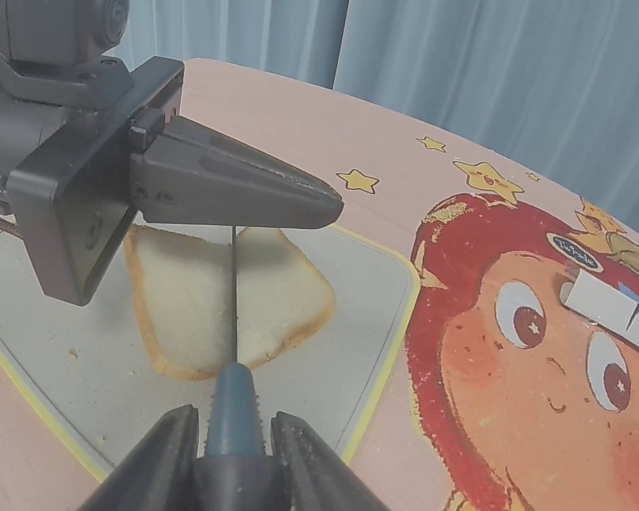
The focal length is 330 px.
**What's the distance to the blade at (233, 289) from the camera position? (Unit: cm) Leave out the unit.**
15.8

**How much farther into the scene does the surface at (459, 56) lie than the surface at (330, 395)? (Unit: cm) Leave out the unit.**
64.5

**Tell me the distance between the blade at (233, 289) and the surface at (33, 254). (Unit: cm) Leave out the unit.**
9.7

